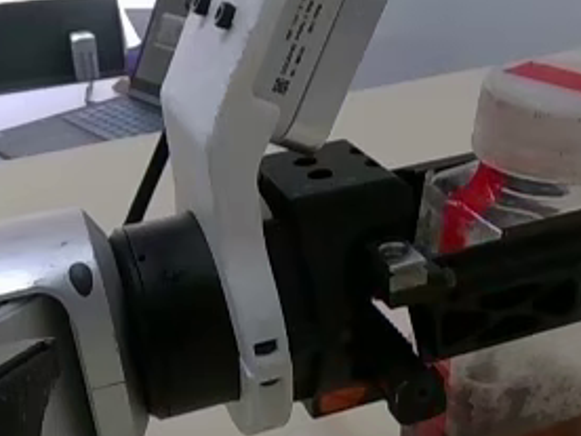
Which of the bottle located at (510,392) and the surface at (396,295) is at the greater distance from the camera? the bottle located at (510,392)
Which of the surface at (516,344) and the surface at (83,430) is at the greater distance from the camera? the surface at (516,344)
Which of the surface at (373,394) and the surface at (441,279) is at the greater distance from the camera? the surface at (373,394)
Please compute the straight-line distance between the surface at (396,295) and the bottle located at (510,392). 7.3 cm
